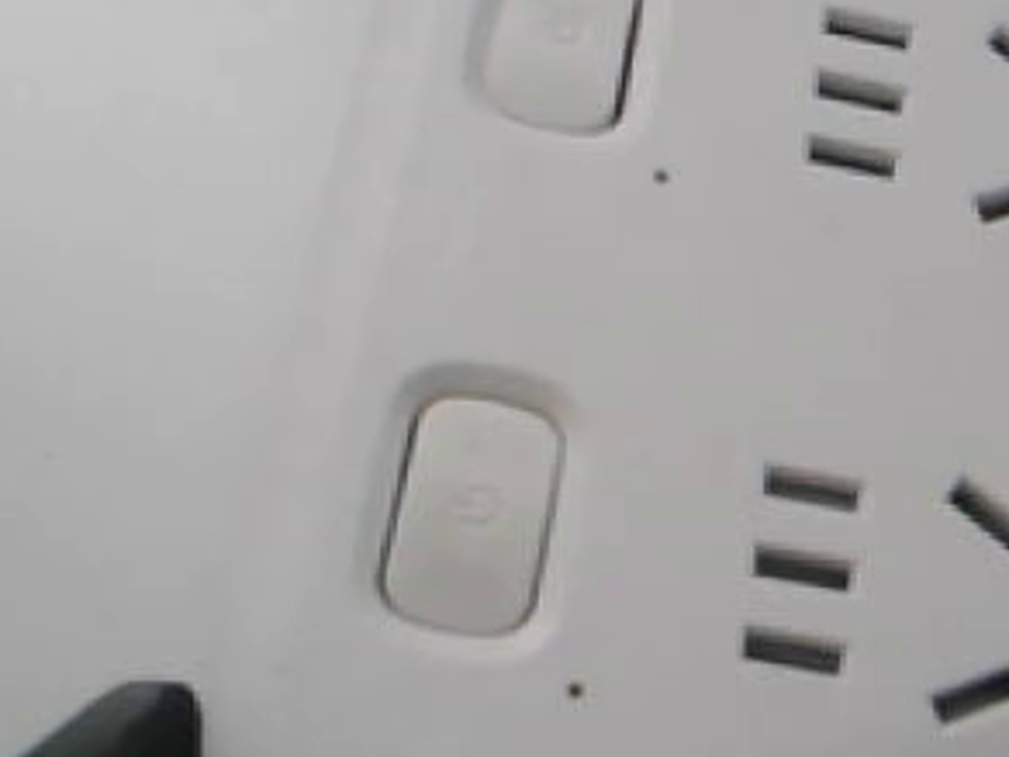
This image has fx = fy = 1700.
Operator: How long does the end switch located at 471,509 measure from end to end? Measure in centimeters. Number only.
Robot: 1.8
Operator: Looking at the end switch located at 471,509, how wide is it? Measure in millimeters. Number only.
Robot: 11
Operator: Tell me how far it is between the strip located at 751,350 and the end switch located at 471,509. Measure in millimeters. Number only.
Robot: 25
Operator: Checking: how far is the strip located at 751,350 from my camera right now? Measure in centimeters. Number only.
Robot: 13.2
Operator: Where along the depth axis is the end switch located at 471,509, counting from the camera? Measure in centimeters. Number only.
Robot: 12.3
